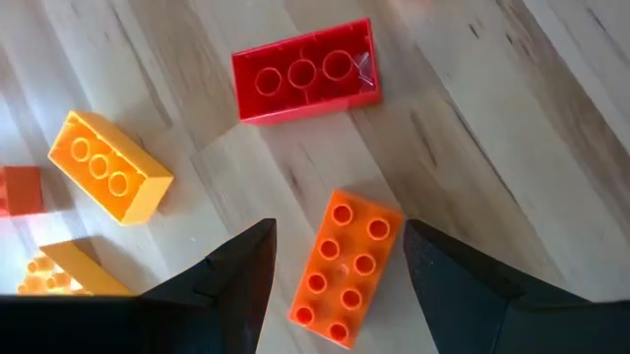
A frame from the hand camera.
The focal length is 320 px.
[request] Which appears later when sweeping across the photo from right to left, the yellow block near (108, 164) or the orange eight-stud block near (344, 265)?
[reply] the yellow block
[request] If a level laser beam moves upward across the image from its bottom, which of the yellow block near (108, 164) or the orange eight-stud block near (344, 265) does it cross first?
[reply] the orange eight-stud block
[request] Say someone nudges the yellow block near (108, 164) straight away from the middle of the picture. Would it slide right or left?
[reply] left
